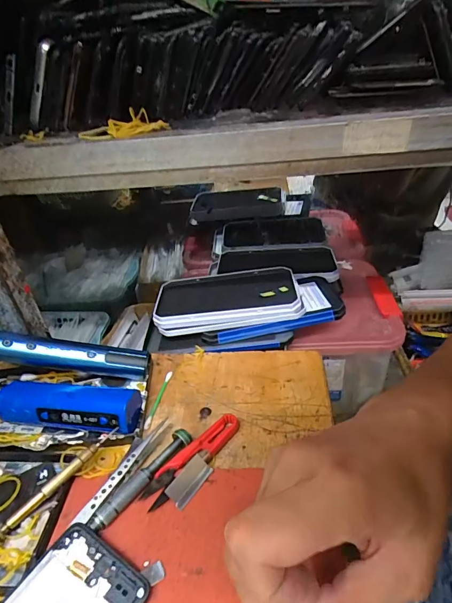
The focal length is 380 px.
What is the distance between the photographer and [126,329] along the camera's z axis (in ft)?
1.988

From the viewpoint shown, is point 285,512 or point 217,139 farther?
point 217,139

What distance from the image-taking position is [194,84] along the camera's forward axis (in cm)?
33.1

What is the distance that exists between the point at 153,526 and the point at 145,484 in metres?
0.031

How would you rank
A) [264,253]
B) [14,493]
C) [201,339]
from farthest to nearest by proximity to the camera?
[264,253]
[201,339]
[14,493]

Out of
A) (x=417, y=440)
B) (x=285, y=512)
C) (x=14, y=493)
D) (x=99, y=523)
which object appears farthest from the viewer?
(x=14, y=493)

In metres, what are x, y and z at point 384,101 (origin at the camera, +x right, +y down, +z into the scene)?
(0.129, -0.162, 0.312)

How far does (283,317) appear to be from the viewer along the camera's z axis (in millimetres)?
440

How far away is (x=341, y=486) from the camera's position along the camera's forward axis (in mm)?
160

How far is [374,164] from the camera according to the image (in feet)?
1.003

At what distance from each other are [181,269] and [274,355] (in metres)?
0.340

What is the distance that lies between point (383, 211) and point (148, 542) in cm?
79.2

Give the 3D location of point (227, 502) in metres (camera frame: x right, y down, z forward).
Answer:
(0.001, 0.152, 0.290)

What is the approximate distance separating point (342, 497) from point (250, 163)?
0.247 metres

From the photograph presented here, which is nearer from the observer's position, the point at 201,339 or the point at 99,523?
the point at 99,523

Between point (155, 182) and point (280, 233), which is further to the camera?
point (280, 233)

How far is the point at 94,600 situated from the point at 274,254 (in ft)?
1.555

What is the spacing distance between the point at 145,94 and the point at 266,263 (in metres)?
0.321

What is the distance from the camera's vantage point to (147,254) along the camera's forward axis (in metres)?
0.813

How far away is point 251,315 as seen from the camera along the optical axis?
441mm

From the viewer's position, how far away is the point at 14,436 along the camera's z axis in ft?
1.148

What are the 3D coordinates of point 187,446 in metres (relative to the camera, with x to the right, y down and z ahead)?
(-0.033, 0.122, 0.324)

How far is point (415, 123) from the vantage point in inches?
11.14
